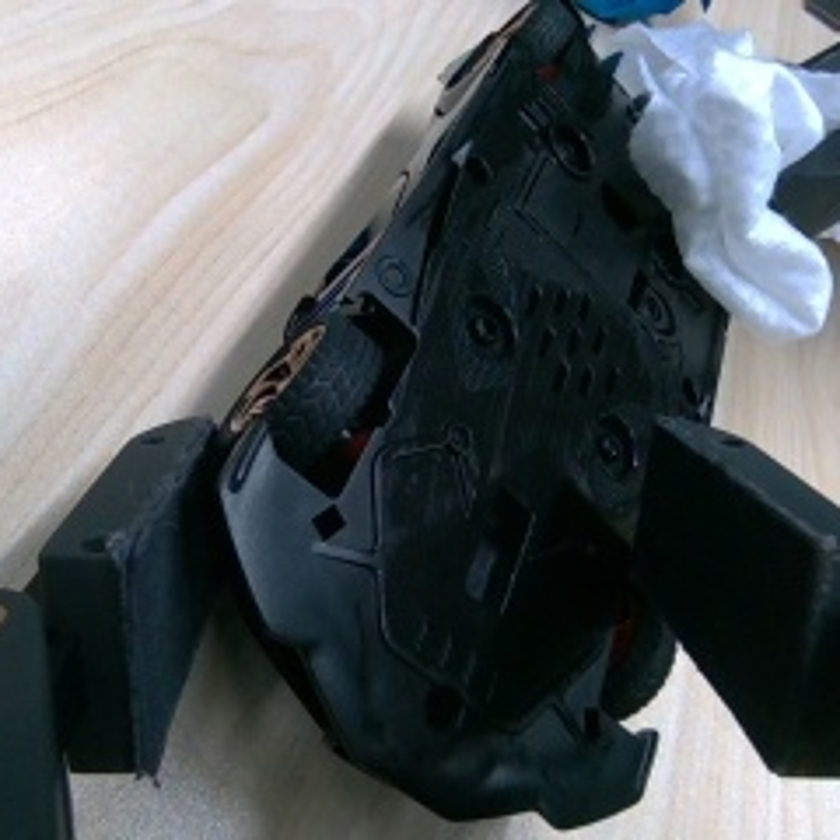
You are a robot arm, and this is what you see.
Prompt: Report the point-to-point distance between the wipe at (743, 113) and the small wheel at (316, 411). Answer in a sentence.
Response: From the wipe at (743, 113) to the small wheel at (316, 411) it is 85 mm.

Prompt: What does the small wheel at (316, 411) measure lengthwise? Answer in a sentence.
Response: From one end to the other, the small wheel at (316, 411) is roughly 17 mm.

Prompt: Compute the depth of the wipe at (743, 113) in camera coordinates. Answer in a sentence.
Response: The photo places the wipe at (743, 113) at a depth of 117 mm.

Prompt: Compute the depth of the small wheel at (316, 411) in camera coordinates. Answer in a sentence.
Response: The z-distance from the camera to the small wheel at (316, 411) is 84 mm.

